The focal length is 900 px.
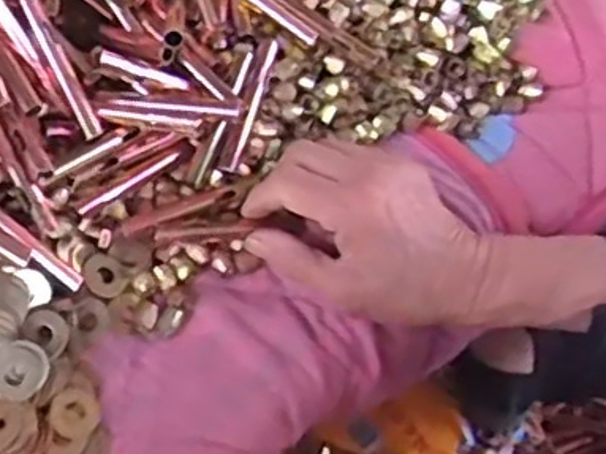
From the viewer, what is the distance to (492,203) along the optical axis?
21.94 inches

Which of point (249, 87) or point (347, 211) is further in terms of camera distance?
point (249, 87)

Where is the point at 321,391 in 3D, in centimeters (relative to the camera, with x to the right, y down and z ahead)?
(0.8, 8.3, 47.8)

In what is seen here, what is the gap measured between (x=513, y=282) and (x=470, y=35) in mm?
181

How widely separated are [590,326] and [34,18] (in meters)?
0.327

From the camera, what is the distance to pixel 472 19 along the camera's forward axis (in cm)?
58.8

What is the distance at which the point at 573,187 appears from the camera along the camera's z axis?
586 millimetres

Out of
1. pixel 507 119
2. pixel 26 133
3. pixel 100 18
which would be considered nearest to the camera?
pixel 26 133

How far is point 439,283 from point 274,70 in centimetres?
15.7

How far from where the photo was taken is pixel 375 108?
553mm

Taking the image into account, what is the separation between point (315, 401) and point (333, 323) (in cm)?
4.2

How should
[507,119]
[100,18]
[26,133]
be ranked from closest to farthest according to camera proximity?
[26,133] < [100,18] < [507,119]

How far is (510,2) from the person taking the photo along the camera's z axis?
60.8 cm

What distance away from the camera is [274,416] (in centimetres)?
45.6

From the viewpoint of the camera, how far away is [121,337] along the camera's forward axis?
46.9cm

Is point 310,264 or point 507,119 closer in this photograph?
point 310,264

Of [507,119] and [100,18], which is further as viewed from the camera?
[507,119]

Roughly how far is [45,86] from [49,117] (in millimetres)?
18

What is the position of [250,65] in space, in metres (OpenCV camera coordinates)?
(-0.030, -0.094, 0.522)

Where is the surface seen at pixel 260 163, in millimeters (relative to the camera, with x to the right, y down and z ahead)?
(-25, -37, 535)

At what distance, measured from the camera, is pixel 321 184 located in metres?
0.474

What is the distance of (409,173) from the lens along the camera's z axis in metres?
0.492

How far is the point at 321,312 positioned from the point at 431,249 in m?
0.067
